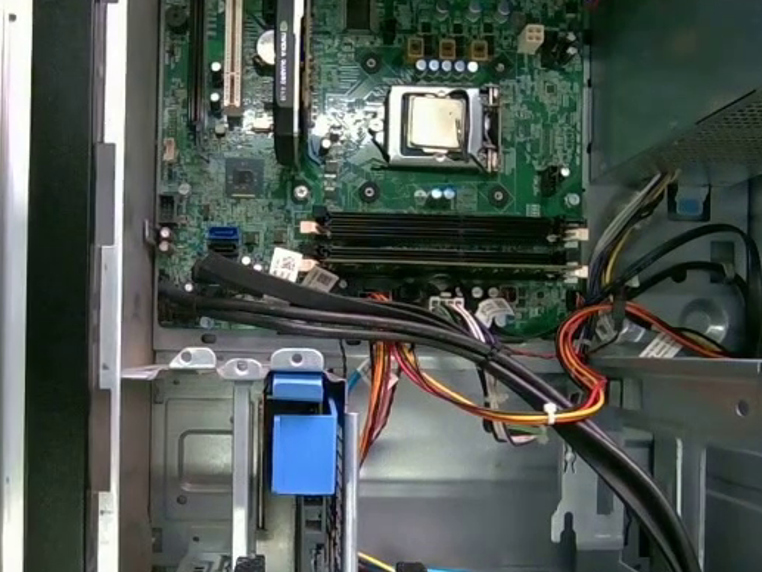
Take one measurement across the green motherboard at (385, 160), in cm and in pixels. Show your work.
True size ≈ 24.2 cm
Endpoints: (161, 158), (581, 163)
Size in pixels = √((581 - 161)² + (163 - 158)²) = 420 px
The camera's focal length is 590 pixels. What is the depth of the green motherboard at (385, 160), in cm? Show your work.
Depth = focal length · true size / size in pixels = 590 · 24.2 / 420 = 34.0 cm
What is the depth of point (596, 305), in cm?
30.5
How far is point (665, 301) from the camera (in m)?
0.346
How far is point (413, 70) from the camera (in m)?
0.332
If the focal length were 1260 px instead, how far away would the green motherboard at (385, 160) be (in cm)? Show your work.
Depth = focal length · true size / size in pixels = 1260 · 24.2 / 420 = 72.6 cm
